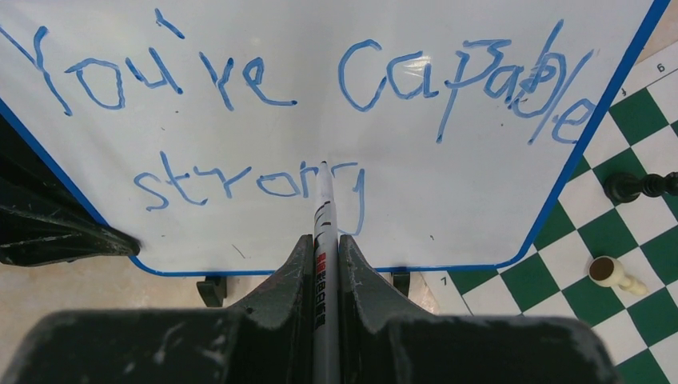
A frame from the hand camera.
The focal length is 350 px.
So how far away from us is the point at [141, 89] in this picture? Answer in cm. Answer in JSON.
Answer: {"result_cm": 16.2}
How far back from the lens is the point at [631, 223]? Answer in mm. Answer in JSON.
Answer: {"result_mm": 284}
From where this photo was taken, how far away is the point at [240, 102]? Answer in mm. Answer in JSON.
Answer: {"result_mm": 167}
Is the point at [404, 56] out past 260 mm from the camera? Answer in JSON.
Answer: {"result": false}
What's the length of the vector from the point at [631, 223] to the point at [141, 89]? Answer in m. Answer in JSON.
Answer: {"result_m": 0.366}
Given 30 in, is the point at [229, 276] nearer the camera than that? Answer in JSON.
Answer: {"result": true}
